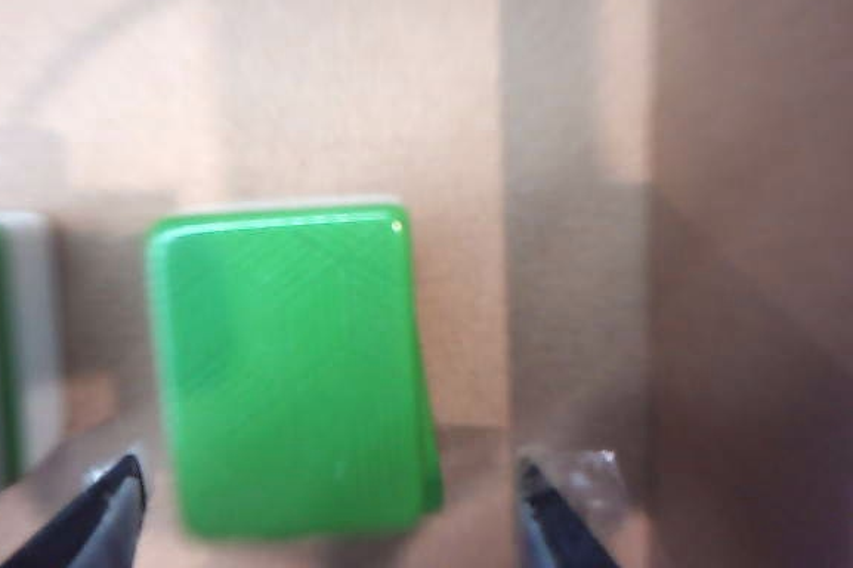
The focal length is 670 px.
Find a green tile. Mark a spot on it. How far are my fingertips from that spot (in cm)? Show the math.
Where the fingertips would meet: at (326, 484), depth ~ 9.5 cm
Green tile: at (293, 367), depth ~ 7.9 cm
Ahead = object depth - fingertip depth = 7.9 - 9.5 = -1.6 cm
Right of the fingertips ~ -0.2 cm
Down from the fingertips ~ -2.0 cm
Total distance = sqrt(ahead**2 + right**2 + down**2) = sqrt((-1.6)**2 + (-0.2)**2 + (-2.0)**2) = 2.6 cm
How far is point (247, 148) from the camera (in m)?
0.118
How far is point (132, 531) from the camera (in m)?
0.092
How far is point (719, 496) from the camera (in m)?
0.132
